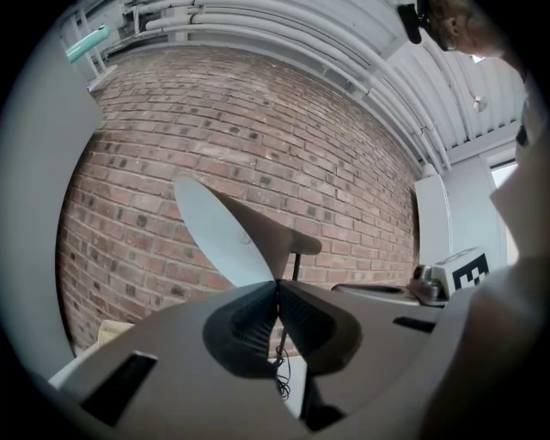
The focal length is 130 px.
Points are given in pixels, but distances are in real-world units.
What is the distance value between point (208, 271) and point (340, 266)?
0.493m

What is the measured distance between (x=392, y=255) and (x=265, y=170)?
0.891 m

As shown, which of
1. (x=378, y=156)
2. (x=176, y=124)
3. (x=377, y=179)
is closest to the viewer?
(x=176, y=124)

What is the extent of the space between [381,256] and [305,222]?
537mm

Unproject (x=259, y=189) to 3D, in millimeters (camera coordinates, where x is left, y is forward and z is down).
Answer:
(55, 424, -100)

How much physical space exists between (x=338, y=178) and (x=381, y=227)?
0.398 metres

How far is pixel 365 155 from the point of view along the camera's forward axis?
674mm

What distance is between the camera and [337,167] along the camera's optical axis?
1.842 ft

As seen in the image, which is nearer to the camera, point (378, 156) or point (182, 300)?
point (182, 300)

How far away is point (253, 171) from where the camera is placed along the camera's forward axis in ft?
1.397

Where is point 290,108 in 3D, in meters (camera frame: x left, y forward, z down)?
(-0.073, 0.530, -0.556)

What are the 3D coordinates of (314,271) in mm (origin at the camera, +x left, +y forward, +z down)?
(-146, 449, 191)

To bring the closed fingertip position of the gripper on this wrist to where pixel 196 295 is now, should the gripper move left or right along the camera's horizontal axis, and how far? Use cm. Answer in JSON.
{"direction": "left", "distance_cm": 24.1}

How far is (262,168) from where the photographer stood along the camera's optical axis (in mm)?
439

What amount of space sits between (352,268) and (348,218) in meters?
0.227

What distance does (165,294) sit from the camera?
284mm

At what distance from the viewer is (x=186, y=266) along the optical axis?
1.049ft

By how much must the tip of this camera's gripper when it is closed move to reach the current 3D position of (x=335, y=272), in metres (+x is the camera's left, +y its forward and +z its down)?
(-0.236, 0.368, 0.164)

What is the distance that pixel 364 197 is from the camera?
23.66 inches

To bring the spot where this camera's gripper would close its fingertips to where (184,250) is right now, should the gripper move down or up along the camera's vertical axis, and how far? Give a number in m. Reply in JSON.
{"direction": "down", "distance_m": 0.037}

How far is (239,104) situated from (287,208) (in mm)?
507

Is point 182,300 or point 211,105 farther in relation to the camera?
point 211,105

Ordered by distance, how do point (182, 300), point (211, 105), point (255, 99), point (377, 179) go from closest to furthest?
point (182, 300) < point (211, 105) < point (255, 99) < point (377, 179)

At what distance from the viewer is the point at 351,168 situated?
23.47 inches

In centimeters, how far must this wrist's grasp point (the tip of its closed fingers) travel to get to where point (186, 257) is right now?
34.7

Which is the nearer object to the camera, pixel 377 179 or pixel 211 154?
pixel 211 154

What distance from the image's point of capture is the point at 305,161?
50.4cm
